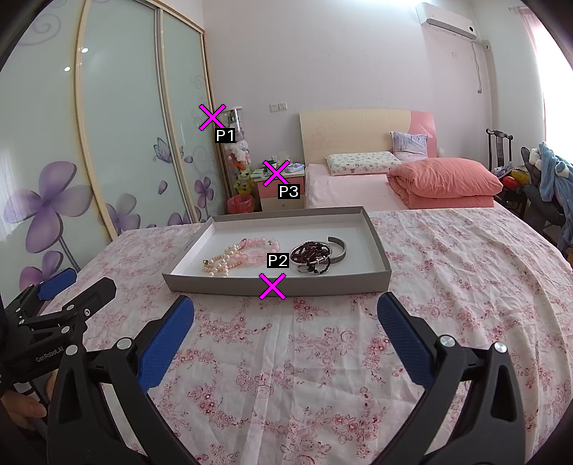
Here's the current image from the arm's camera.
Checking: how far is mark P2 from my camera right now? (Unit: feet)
Roughly 0.9ft.

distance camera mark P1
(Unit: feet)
Roughly 6.5ft.

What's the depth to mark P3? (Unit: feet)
Roughly 6.6ft.

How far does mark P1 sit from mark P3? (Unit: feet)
Roughly 3.0ft.

